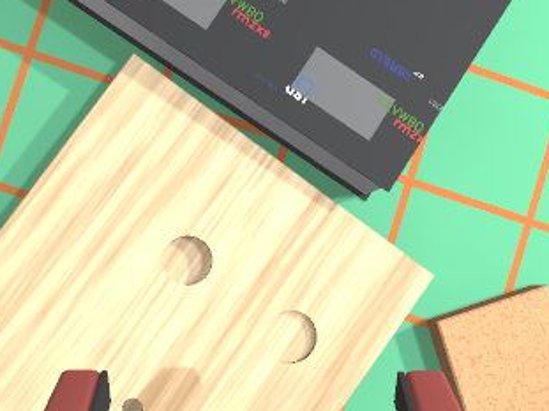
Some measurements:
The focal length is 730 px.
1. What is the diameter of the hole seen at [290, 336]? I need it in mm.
around 19 millimetres
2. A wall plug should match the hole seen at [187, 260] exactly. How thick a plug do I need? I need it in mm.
around 18 millimetres
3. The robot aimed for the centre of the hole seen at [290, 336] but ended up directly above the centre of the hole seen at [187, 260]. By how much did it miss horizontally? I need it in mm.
around 47 millimetres
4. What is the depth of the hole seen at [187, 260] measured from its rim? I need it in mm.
around 7 millimetres
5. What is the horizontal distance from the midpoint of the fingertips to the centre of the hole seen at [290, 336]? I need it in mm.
around 25 millimetres
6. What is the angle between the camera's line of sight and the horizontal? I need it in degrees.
around 80 deg
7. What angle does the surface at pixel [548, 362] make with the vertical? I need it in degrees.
around 90 deg
